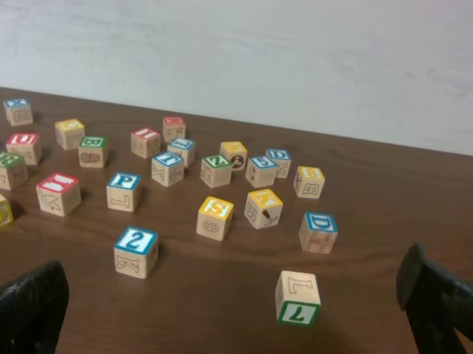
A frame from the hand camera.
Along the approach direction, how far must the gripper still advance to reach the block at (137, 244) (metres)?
0.159 m
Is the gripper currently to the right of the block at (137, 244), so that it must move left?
Yes
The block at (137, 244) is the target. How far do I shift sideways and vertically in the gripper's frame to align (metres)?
0.081 m to the left; 0.104 m down
